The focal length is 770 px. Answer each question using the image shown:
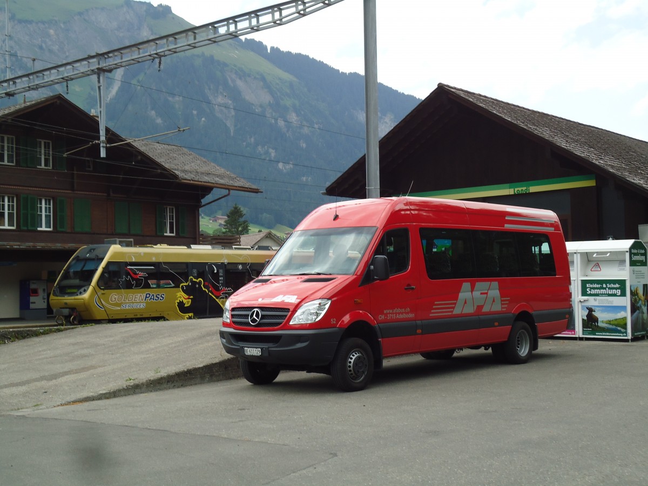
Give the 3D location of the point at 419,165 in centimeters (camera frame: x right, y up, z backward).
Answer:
(299, 243, -2431)

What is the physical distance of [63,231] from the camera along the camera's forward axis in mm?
39812

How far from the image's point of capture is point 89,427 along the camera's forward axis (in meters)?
8.30

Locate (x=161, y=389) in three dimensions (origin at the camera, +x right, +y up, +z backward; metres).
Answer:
(-2.54, -2.29, -12.07)

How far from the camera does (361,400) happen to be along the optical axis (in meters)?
9.62

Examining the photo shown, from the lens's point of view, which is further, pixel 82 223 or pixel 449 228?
pixel 82 223

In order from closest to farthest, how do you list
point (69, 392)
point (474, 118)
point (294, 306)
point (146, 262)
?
point (294, 306) < point (69, 392) < point (474, 118) < point (146, 262)

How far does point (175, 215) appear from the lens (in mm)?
45719

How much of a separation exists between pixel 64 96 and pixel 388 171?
21.0m

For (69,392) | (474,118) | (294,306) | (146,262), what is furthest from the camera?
(146,262)

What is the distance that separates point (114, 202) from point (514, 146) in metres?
26.9

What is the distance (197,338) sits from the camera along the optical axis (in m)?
15.7

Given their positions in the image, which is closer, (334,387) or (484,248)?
(334,387)

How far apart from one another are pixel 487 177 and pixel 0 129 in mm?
25538

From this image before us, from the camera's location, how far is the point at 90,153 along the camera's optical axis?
1623 inches

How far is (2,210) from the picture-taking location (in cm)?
3741

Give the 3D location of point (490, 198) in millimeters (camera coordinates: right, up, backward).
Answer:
(4763, 1258, -22141)

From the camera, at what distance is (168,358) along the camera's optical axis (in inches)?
542

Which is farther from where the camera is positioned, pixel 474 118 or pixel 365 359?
pixel 474 118

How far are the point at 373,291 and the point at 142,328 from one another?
956cm

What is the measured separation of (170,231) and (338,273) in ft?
119

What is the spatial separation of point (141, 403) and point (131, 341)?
261 inches

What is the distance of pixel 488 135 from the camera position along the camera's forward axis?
22266 mm
